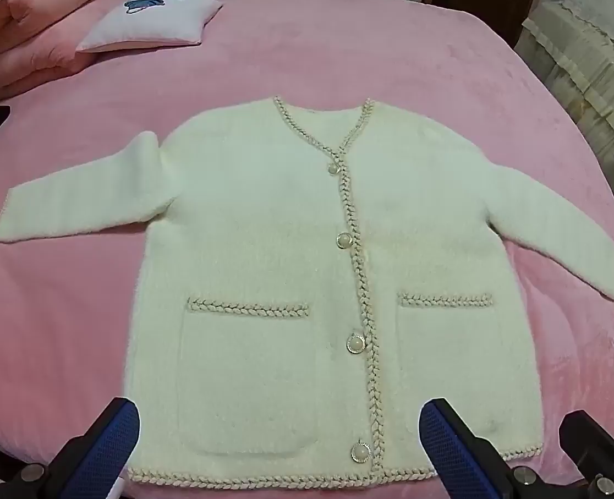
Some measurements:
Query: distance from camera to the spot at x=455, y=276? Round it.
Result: about 17 inches
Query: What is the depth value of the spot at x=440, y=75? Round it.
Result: about 30 inches
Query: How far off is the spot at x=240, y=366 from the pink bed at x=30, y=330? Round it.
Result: about 13 inches
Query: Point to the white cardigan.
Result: x=322, y=286
